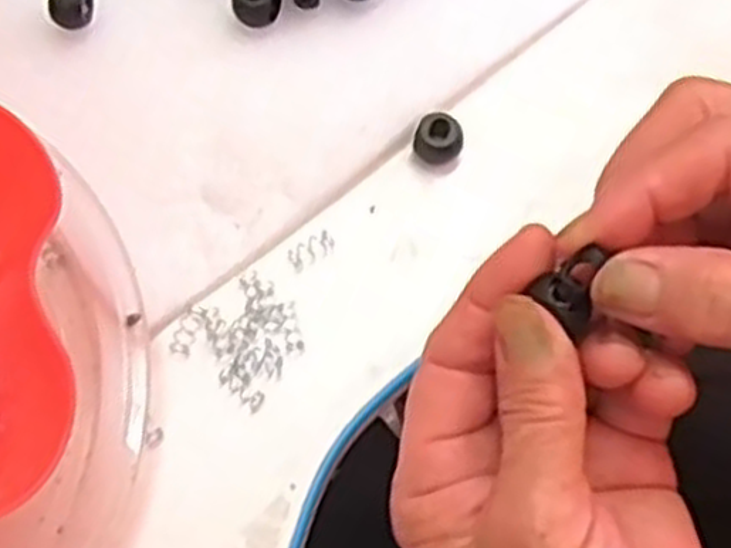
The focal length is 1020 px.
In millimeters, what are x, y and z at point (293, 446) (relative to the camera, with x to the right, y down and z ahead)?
(-23, 55, 323)

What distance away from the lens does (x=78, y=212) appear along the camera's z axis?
1.120 ft

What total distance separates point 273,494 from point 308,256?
0.266ft

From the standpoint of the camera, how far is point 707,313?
246mm

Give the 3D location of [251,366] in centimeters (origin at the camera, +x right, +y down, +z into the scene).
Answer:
(-3.7, 3.0, 33.2)

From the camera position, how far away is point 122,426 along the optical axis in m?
0.322

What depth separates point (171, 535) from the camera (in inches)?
12.21

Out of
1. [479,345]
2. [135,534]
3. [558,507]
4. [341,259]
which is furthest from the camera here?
[341,259]

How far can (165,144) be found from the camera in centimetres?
35.8

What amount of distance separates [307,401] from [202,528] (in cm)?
5.2

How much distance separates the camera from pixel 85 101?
35.9 cm

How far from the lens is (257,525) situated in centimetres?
31.4

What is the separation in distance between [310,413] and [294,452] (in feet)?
0.044

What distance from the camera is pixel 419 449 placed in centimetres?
27.7

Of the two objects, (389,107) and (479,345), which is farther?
(389,107)

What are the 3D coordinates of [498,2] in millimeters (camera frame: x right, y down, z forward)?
(50, -102, 387)

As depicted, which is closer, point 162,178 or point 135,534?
point 135,534

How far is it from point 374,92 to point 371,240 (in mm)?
56

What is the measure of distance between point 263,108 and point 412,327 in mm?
96

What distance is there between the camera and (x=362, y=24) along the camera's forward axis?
0.377 metres

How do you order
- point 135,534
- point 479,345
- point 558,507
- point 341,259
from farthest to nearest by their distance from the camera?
point 341,259, point 135,534, point 479,345, point 558,507

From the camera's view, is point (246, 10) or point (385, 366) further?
point (246, 10)

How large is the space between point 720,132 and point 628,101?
131mm
